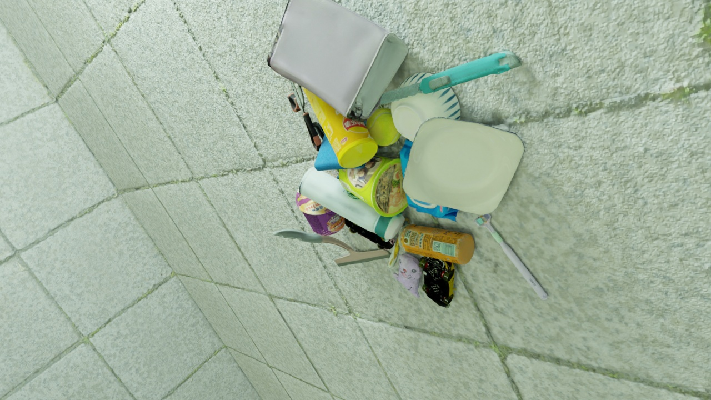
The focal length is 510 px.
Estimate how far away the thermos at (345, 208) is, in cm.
104.6
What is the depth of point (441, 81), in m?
0.734
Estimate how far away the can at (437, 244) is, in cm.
97.9
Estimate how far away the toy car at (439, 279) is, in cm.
105.3
